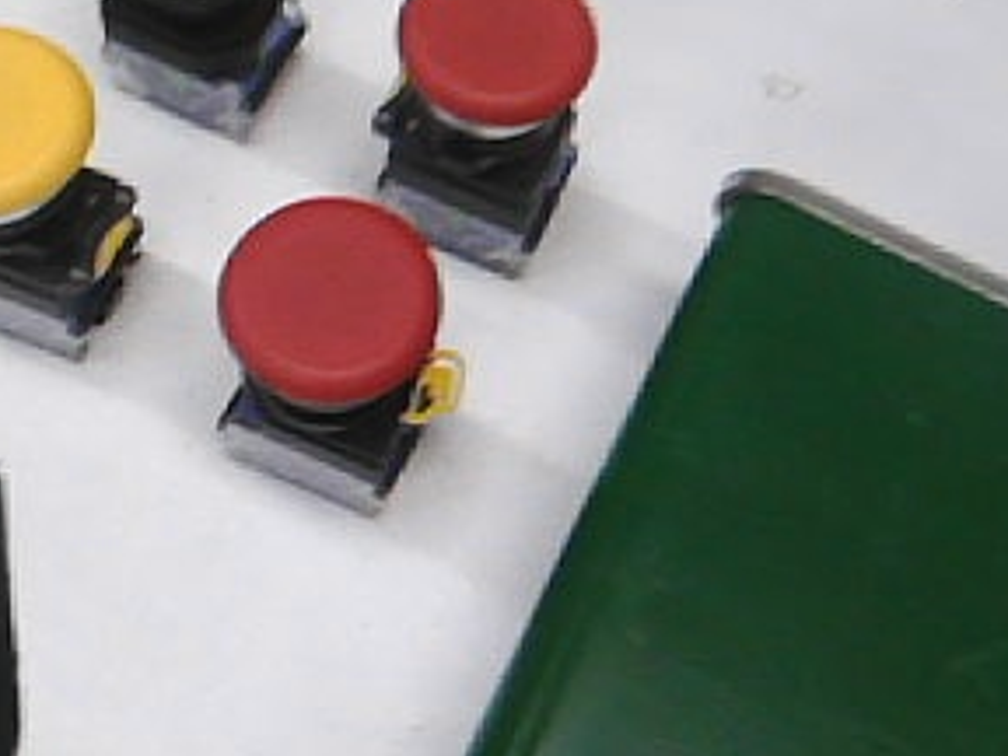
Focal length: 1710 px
Does hugging the right side of the frame give more or less clearance from the red button at <334, 278> than hugging the left side?
more
Suppose a toy car drives from the red button at <334, 278> straight to the photo's right side. Does it have to cross the middle of the photo?
yes
